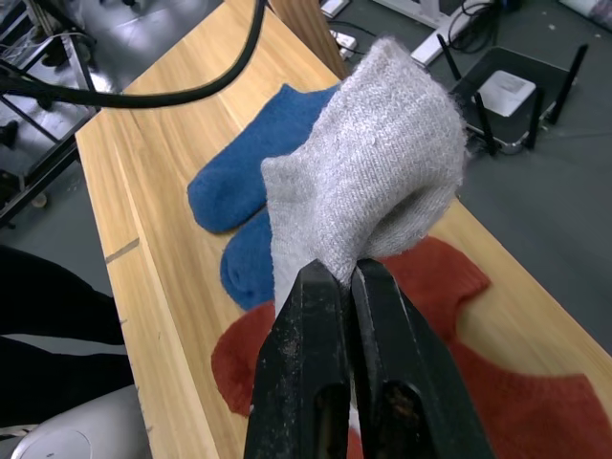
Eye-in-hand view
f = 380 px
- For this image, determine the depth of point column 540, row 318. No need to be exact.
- 8 in
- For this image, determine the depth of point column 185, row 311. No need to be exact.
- 12 in
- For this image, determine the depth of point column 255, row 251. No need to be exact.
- 12 in
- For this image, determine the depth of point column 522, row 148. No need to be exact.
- 35 in
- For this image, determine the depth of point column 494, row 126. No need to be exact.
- 36 in
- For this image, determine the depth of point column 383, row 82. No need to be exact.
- 4 in
